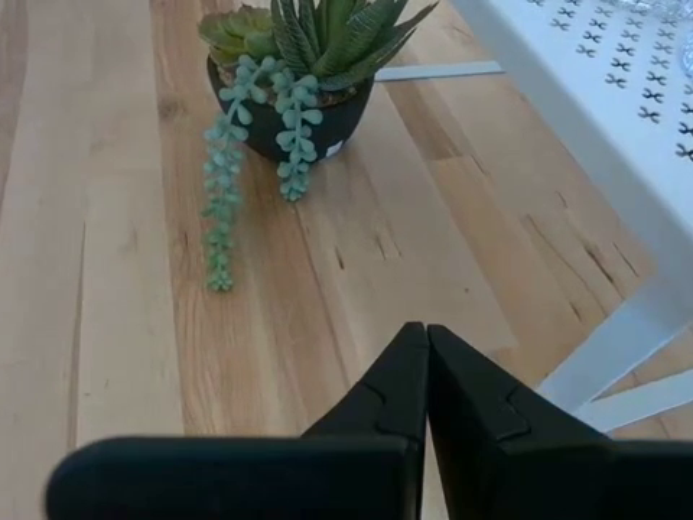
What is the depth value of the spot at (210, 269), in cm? 26.8 centimeters
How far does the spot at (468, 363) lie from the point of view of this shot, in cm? 8.1 centimeters
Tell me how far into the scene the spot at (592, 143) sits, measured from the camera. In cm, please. 12.1 centimeters
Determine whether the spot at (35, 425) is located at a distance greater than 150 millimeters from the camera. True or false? true
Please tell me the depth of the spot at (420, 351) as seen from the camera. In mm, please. 87 millimeters
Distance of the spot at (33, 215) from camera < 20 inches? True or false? true
